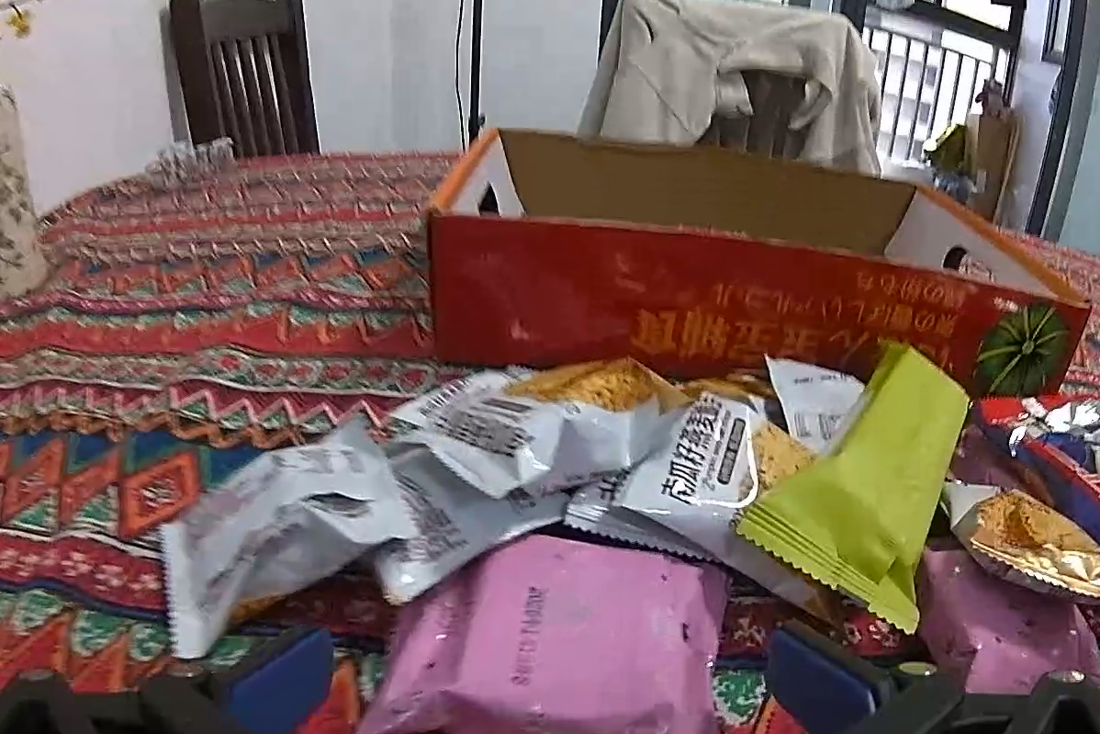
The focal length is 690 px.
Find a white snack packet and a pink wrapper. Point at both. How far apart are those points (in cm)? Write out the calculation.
White snack packet: at (300, 509), depth ≈ 17.6 cm
Pink wrapper: at (576, 654), depth ≈ 16.0 cm
Difference across the image ≈ 8.0 cm
Depth difference = 17.6 − 16.0 = 1.6 cm
Total distance = √(difference across the image² + depth difference²) = √(8.0² + 1.6²) = 8.2 cm
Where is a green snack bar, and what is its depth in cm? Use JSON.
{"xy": [851, 522], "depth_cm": 17.9}
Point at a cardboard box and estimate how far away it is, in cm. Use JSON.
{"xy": [693, 261], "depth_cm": 26.8}
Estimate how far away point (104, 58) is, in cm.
55.1
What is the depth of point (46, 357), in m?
0.300
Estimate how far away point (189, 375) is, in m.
0.285
